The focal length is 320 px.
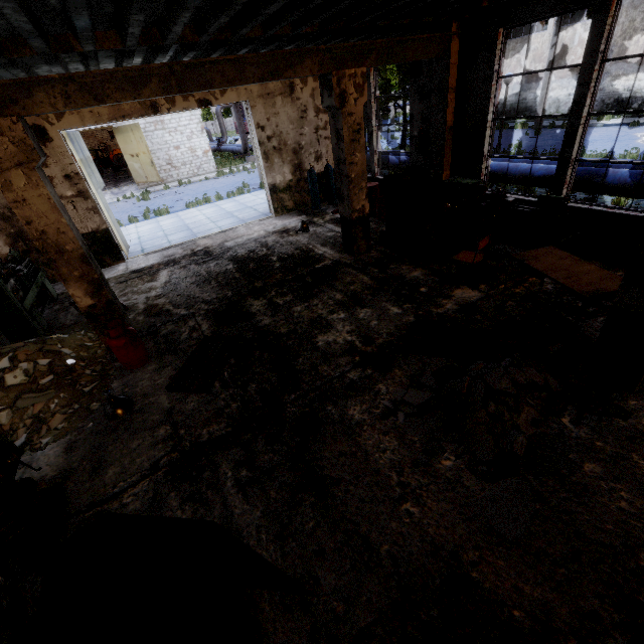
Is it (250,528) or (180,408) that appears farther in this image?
(180,408)

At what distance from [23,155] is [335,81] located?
544 centimetres

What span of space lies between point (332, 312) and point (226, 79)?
177 inches

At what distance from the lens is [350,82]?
652 centimetres

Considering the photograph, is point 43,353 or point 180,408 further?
point 43,353

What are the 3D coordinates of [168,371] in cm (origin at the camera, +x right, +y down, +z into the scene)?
(-270, 87, 566)

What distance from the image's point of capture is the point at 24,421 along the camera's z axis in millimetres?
5020

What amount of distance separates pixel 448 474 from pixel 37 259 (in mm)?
12313

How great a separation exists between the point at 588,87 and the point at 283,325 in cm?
695

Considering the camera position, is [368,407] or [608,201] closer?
[368,407]

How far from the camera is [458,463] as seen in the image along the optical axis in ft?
11.7

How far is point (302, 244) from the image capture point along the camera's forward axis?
9914mm

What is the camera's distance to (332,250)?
30.1 ft

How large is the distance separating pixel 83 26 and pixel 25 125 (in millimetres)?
2267

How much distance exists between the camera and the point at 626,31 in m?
19.4

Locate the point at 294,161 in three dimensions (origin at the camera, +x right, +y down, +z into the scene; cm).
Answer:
(-106, -612, 1228)

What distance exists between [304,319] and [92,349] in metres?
4.42

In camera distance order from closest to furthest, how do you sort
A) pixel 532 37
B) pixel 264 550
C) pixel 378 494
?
pixel 264 550 → pixel 378 494 → pixel 532 37

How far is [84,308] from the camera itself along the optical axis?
592 cm

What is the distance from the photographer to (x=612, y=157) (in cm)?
1270

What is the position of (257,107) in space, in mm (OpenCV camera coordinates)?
(-2195, -7266, 10891)

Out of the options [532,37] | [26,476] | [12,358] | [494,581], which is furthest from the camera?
[532,37]

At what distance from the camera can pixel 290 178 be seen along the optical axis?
12.5 m
